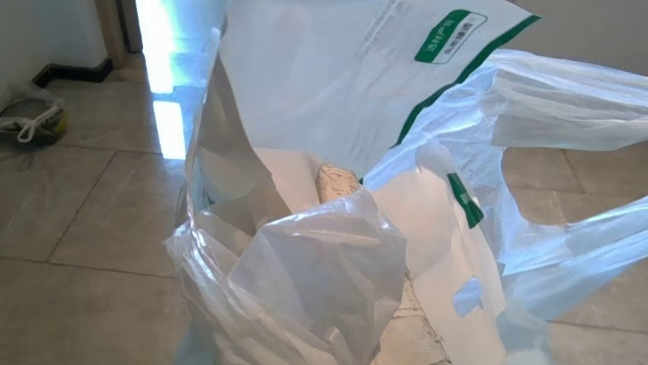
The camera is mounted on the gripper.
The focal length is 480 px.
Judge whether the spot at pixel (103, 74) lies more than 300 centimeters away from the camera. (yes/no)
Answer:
no
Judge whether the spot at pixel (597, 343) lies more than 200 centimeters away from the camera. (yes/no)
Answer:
no
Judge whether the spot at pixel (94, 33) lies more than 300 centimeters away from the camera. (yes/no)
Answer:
no
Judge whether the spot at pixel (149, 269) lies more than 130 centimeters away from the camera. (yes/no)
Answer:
no
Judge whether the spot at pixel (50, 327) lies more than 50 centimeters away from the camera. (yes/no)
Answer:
yes
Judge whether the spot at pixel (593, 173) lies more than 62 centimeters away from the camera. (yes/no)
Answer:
yes
